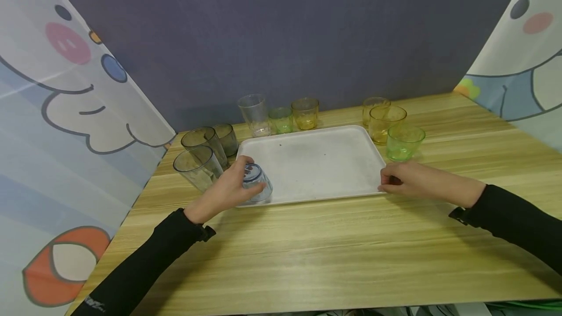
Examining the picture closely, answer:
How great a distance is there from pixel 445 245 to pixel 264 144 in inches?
18.83

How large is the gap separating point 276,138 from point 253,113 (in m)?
0.111

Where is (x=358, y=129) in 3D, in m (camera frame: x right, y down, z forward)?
(0.223, -0.091, 0.580)

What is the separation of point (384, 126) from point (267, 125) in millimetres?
332

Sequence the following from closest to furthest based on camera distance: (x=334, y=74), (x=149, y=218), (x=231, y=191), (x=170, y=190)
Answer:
(x=231, y=191), (x=149, y=218), (x=170, y=190), (x=334, y=74)

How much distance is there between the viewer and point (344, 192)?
1.435ft

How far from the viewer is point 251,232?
40.7cm

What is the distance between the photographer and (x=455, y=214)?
13.23 inches

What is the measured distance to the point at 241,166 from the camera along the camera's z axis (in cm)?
39.5

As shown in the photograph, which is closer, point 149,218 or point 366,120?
point 149,218

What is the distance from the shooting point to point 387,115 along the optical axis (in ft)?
1.761

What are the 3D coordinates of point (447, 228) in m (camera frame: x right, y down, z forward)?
(0.291, 0.138, 0.351)

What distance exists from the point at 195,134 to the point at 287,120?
26.6cm

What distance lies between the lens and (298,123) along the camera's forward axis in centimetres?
63.1

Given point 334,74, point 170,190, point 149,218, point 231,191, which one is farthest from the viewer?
point 334,74

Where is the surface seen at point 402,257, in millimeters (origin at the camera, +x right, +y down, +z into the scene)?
(197, 181, 326)

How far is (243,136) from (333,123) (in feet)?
0.999

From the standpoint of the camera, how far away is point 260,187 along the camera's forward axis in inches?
15.90

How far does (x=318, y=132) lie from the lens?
603 millimetres

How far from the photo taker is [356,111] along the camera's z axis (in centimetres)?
67.0

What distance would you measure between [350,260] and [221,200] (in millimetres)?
249
